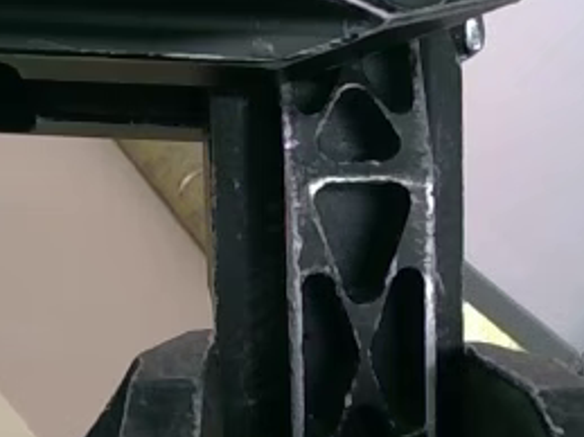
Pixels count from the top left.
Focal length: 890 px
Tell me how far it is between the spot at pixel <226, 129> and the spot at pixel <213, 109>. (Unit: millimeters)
3 millimeters

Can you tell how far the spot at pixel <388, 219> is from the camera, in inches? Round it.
4 inches

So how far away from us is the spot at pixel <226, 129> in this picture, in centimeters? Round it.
10 centimeters

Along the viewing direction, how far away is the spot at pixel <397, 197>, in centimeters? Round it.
9 centimeters

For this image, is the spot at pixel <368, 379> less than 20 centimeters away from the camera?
Yes

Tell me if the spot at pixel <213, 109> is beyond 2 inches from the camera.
Yes

